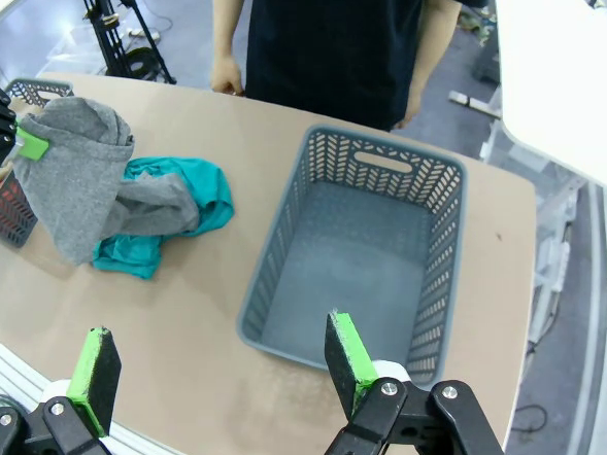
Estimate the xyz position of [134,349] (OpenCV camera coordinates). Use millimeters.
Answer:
(-238, 171, 471)

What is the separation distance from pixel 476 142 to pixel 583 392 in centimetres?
131.0

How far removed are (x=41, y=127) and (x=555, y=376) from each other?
1.73 meters

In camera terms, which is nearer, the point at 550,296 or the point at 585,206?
the point at 550,296

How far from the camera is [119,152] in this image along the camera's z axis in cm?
28.4

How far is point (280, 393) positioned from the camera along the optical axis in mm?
452

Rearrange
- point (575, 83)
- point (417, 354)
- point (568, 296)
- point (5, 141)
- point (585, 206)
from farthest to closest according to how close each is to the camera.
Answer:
point (585, 206) > point (568, 296) > point (575, 83) > point (417, 354) > point (5, 141)

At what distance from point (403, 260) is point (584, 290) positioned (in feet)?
4.76

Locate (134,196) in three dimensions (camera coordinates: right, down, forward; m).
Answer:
(-0.190, -0.036, 0.391)

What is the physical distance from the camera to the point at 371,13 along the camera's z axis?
0.53 m

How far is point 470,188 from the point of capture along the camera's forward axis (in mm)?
582

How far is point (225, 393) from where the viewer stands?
45.0cm

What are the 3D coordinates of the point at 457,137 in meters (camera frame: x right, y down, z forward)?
(0.774, -0.457, 1.746)

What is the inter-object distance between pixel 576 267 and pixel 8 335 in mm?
2013

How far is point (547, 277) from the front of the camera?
1331 millimetres

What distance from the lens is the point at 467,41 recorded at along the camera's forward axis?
2.13 meters

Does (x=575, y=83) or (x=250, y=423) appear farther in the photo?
(x=575, y=83)

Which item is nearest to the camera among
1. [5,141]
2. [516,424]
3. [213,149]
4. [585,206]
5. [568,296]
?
[5,141]

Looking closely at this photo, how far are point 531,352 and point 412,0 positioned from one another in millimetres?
1358

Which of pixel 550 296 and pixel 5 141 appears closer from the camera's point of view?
pixel 5 141

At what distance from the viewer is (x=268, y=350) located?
363 mm

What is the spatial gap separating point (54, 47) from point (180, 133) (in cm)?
252.7

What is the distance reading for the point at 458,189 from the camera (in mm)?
453
